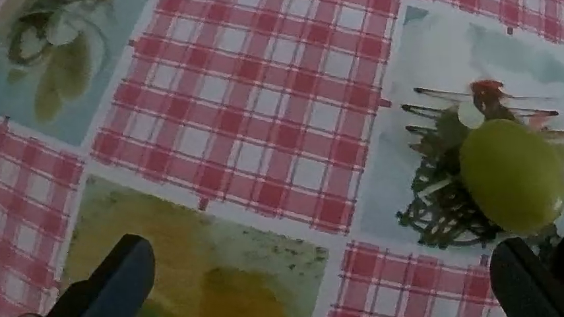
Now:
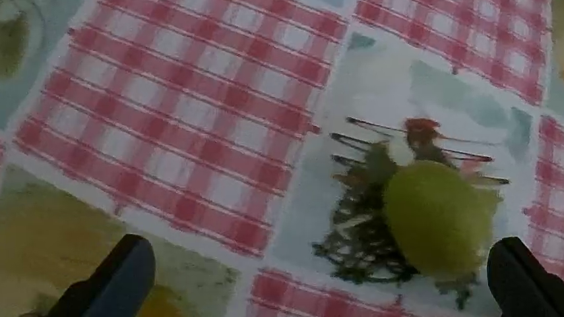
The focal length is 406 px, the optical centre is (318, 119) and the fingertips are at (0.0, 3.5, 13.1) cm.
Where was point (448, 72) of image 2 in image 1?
[504, 33]
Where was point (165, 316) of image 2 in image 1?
[259, 301]
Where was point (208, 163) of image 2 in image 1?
[286, 149]
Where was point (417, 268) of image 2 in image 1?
[500, 226]
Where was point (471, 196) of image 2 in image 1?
[543, 150]
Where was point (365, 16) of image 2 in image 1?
out of view
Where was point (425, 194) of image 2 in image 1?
[498, 154]
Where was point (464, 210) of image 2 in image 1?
[538, 165]
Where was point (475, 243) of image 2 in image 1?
[552, 197]
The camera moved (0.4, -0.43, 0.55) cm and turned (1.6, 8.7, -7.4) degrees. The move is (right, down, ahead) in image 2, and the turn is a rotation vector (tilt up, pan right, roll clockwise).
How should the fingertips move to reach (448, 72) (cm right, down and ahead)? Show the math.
Match in image 1: (504, 33)
Lens distortion: too large to triangulate
Estimated depth ≈ 20.2 cm
Right of the camera ≈ 6.7 cm
Down from the camera ≈ -2.4 cm
Offset = (right, down, depth) - fingertips = (6.7, -2.4, 20.2) - (0.0, 3.5, 13.1) = (6.7, -5.9, 7.1) cm
Between the fingers? no
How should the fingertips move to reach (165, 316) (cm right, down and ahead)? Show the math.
Match in image 1: (259, 301)
Lens distortion: too large to triangulate
Estimated depth ≈ 13.6 cm
Right of the camera ≈ -5.9 cm
Down from the camera ≈ 7.7 cm
Offset = (right, down, depth) - fingertips = (-5.9, 7.7, 13.6) - (0.0, 3.5, 13.1) = (-5.9, 4.2, 0.5) cm
Between the fingers? no
